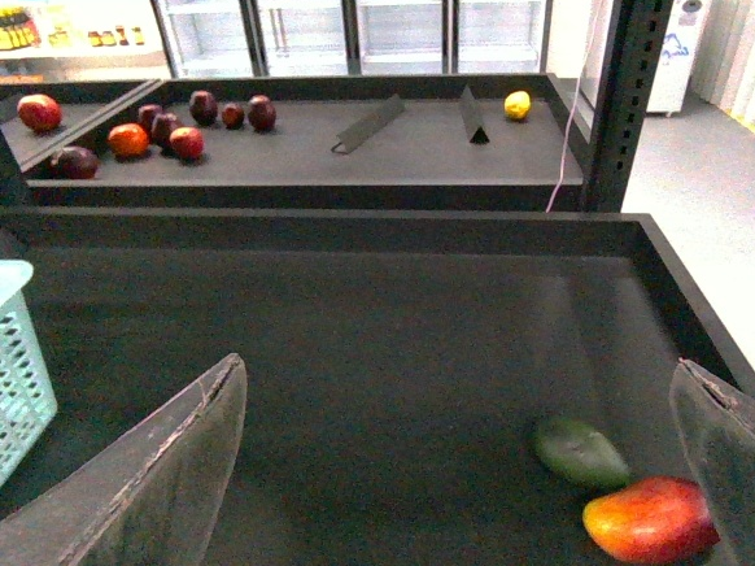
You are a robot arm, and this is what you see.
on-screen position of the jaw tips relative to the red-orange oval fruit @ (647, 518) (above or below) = Above
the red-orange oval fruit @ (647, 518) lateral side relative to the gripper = Right
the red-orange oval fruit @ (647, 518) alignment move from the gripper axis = Right: 7.4 in, down: 13.1 in
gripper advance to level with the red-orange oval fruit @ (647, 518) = 7.4 in
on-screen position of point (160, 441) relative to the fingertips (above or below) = Below
